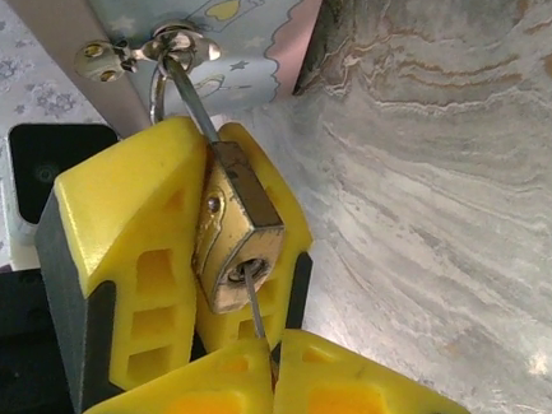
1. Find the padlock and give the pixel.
[236, 236]
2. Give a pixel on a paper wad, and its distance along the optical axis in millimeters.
I can't see the paper wad here.
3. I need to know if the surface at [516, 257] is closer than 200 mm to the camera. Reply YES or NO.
YES
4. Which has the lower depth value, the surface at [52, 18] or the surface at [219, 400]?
the surface at [219, 400]
